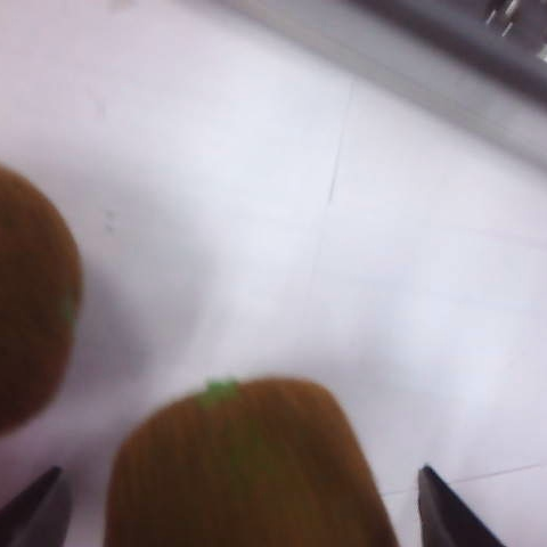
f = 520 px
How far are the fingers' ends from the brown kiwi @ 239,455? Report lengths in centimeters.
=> 0.5 centimeters
